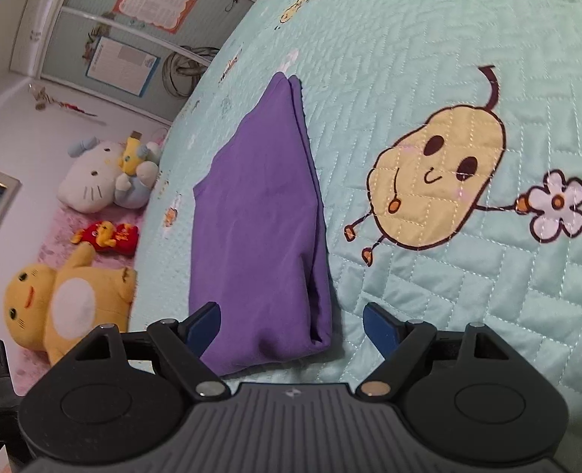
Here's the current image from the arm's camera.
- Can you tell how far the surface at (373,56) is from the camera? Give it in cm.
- 20.8 centimetres
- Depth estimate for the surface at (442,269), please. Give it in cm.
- 12.1 centimetres
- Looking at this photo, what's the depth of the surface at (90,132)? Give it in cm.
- 169.6 centimetres
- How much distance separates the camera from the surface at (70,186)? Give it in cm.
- 109.3 centimetres
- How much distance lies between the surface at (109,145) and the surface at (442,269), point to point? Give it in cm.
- 168.6 centimetres
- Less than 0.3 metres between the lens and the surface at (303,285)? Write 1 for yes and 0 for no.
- 1
